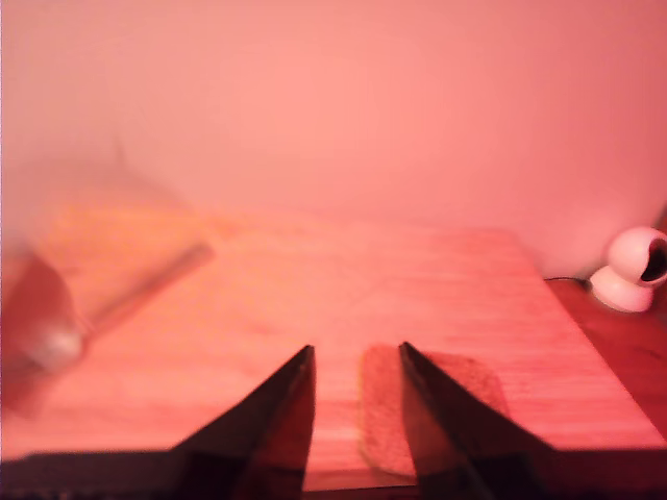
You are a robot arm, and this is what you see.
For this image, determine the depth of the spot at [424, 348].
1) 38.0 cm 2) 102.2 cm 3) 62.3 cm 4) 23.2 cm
1
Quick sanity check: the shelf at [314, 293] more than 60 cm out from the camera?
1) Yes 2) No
2
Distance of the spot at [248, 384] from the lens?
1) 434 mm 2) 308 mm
2
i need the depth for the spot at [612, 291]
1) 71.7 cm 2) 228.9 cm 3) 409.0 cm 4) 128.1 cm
1
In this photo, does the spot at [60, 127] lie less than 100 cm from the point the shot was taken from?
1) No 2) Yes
2
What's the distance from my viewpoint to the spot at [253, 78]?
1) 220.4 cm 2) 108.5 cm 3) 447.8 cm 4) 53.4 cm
4
